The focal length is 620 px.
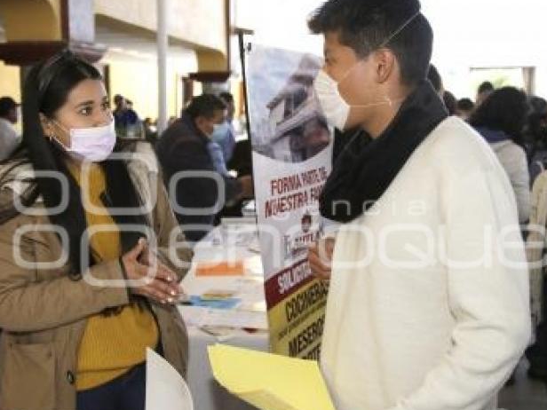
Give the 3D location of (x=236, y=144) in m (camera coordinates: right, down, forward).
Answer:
(-0.36, -0.60, 6.09)

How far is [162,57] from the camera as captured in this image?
579 cm

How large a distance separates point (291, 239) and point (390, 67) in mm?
752

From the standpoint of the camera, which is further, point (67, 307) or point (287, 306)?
point (287, 306)

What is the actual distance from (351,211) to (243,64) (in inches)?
21.2

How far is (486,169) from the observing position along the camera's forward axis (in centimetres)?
98

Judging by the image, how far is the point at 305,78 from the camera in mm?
1739

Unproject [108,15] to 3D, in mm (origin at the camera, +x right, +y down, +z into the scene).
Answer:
(-1508, -1734, 5680)

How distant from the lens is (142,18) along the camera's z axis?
6625mm

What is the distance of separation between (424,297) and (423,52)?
43 centimetres

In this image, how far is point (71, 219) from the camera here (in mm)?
1483

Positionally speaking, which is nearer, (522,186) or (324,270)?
(324,270)

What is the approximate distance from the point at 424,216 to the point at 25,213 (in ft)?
3.02

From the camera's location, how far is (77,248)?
59.1 inches

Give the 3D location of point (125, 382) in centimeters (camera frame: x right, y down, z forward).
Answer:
(-37, 45, 155)

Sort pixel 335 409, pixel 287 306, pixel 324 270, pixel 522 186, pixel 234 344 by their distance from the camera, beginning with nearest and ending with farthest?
pixel 335 409 < pixel 324 270 < pixel 287 306 < pixel 234 344 < pixel 522 186

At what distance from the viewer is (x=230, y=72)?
10094mm

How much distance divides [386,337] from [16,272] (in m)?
0.87

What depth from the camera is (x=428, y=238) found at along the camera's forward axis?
1005mm

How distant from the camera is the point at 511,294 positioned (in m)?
0.96

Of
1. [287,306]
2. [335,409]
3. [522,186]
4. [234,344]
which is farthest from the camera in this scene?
[522,186]

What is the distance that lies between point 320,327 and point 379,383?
2.64ft

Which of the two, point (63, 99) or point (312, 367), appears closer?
point (312, 367)
